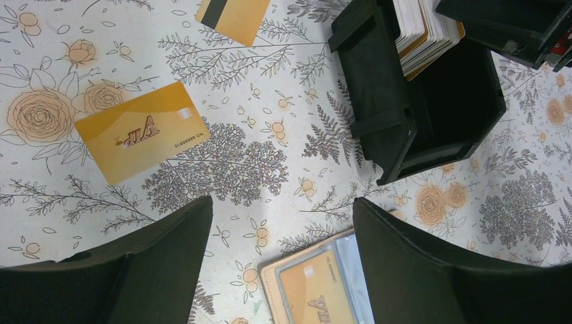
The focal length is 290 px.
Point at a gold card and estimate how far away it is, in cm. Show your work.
Pixel: (152, 127)
Opposite edges: (91, 155), (193, 105)
Apparent span = √((193 − 91)² + (155 − 105)²) = 114 px
Real span ≈ 8.5 cm
Depth = focal length × real span / apparent span = 290 × 8.5 / 114 = 21.6 cm
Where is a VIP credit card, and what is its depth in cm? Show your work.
Pixel: (312, 285)
Opposite edges: (287, 303), (343, 286)
Apparent span = √((343 − 287)² + (303 − 286)²) = 59 px
Real span ≈ 5.5 cm
Depth = focal length × real span / apparent span = 290 × 5.5 / 59 = 27.0 cm
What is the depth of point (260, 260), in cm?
25.2
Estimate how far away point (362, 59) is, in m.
0.261
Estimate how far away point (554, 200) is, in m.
0.402
